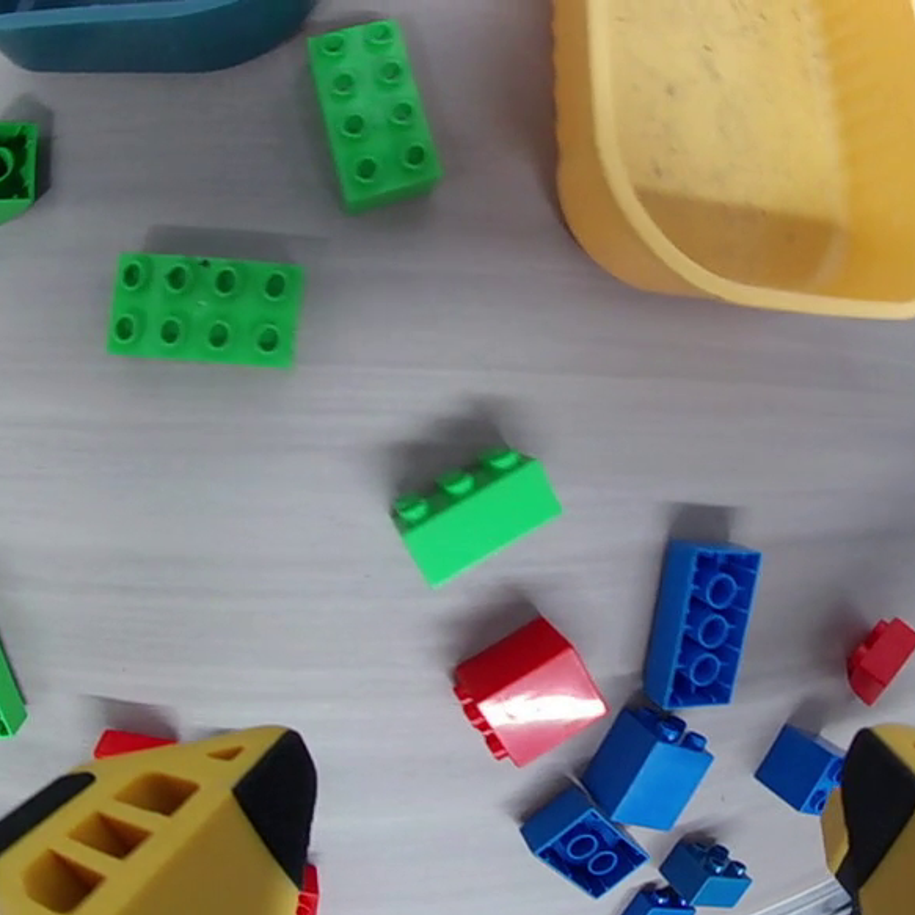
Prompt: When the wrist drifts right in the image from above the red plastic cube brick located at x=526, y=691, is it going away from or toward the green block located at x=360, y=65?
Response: away from

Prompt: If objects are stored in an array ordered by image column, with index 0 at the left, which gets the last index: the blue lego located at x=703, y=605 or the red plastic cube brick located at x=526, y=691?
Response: the blue lego

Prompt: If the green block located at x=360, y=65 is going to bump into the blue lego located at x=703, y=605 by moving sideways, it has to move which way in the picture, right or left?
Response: right

